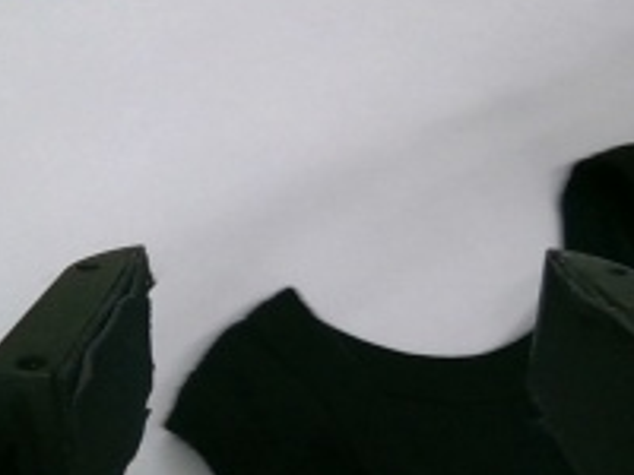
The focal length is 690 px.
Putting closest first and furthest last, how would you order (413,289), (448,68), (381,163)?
(413,289) < (381,163) < (448,68)

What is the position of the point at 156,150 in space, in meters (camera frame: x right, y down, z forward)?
(-0.054, -0.029, 0.232)

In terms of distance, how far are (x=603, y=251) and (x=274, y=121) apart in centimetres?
12.3

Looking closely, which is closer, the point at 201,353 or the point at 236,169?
the point at 201,353

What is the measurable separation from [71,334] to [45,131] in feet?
0.553

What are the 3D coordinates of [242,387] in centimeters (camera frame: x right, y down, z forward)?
(-2.0, 4.1, 18.4)

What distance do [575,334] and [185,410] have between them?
0.119 m

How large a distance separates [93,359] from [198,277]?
0.431 feet

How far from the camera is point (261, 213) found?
225 mm

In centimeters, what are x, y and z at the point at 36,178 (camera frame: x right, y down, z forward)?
(-8.9, -1.8, 21.7)

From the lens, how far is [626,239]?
0.241m

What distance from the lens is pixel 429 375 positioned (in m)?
0.203

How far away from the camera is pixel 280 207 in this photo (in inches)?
8.98

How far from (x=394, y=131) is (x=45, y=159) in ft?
0.399

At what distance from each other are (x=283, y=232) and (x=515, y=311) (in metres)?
0.079

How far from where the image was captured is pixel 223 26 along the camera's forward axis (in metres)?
0.269

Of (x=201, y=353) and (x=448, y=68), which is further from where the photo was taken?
(x=448, y=68)

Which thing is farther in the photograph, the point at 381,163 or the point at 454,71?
the point at 454,71

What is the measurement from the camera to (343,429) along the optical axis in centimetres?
18.6

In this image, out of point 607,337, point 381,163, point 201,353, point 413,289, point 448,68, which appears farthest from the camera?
point 448,68

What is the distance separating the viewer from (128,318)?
0.295ft

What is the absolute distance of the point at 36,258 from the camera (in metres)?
0.202

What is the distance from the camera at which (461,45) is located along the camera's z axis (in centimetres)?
28.8
